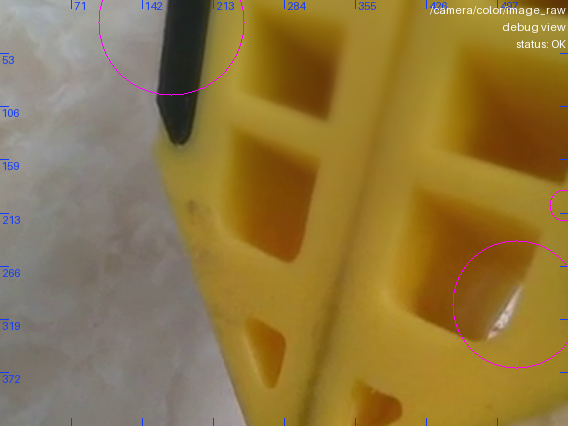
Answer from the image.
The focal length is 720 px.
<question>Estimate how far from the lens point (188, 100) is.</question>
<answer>7.4 centimeters</answer>
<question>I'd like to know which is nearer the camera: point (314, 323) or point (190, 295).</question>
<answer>point (314, 323)</answer>
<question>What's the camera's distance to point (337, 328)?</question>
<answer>6.1 centimeters</answer>
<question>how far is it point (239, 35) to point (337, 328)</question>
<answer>2.9 centimeters</answer>
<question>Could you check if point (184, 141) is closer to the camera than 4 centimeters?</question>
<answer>no</answer>
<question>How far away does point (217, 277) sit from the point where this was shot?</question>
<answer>7.2 centimeters</answer>
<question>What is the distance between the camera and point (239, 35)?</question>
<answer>6.9 centimeters</answer>
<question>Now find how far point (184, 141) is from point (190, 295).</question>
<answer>18.2 centimeters</answer>
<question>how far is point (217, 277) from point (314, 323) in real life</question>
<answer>1.3 centimeters</answer>
